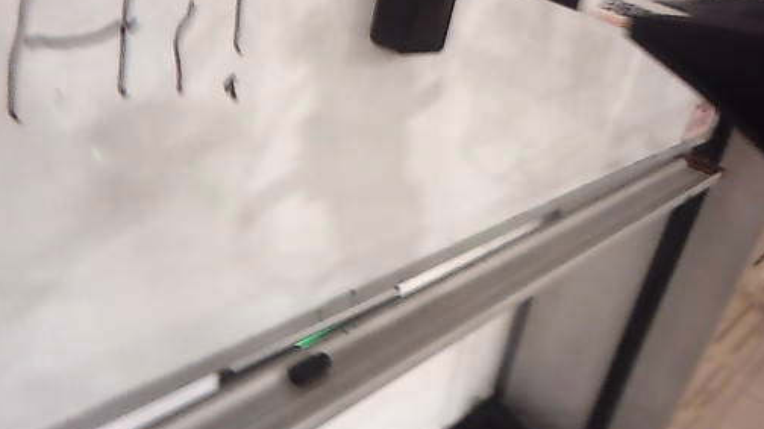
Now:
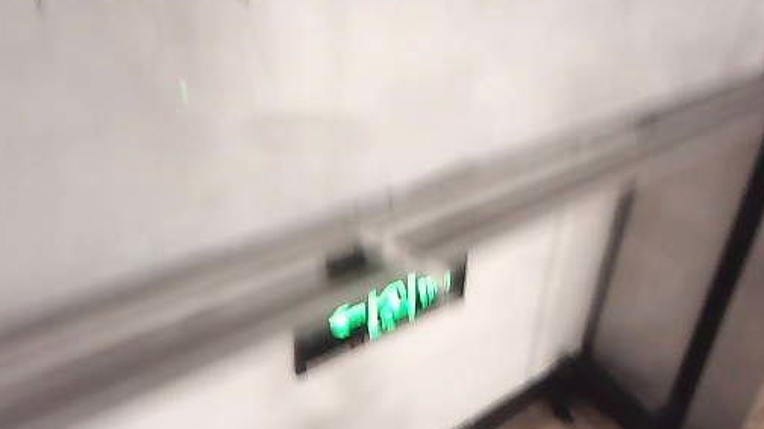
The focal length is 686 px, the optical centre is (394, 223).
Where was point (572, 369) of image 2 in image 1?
[484, 415]
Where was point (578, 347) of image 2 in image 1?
[490, 393]
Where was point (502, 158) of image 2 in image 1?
[456, 247]
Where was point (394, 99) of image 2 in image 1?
[364, 202]
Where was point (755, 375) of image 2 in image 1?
[658, 426]
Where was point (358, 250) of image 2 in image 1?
[319, 355]
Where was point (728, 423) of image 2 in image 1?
out of view
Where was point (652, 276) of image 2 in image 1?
[564, 329]
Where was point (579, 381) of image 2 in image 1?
out of view
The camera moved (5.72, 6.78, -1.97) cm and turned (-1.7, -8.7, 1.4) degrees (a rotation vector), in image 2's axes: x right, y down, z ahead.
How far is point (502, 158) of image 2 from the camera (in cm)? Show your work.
In image 1: (456, 247)
Lens distortion: small
Corrected for the turn = (456, 247) rotated by (1.7, 8.7, -1.4) degrees = (564, 224)
Parallax in y = 224 - 158 = 66 px
Pixels from centre = 224 - 223 = 1 px
Depth = (focal length × move down - pixels from centre × move ahead) / parallax = (686 × 6.78 - 1 × (-1.97)) / 66 = (4651.08 - (-1.97)) / 66 = 4653.05 / 66 = 70.5 cm
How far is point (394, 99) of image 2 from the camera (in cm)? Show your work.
In image 1: (364, 202)
Lens distortion: small
Corrected for the turn = (364, 202) rotated by (1.7, 8.7, -1.4) degrees = (468, 181)
Parallax in y = 181 - 99 = 82 px
Pixels from centre = 181 - 223 = -42 px
Depth = (focal length × move down - pixels from centre × move ahead) / parallax = (686 × 6.78 - (-42) × (-1.97)) / 82 = (4651.08 - 82.74) / 82 = 4568.34 / 82 = 55.7 cm
